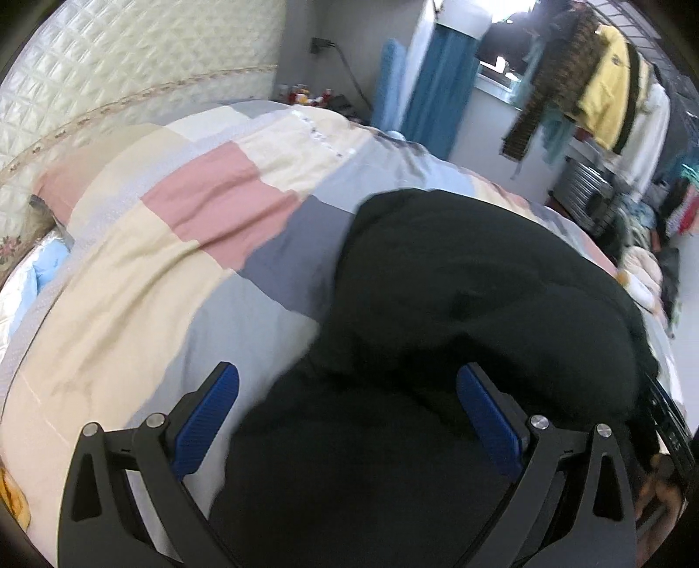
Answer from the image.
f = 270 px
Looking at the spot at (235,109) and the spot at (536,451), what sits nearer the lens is the spot at (536,451).
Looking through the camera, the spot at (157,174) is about two hundred seventy-four millimetres away.
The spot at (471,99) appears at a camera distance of one thousand four hundred fifty-six millimetres.
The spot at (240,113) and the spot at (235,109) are twenty-seven millimetres apart.
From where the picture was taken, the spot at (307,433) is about one hundred fifty-one millimetres away.
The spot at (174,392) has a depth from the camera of one hundred seventy-five millimetres.
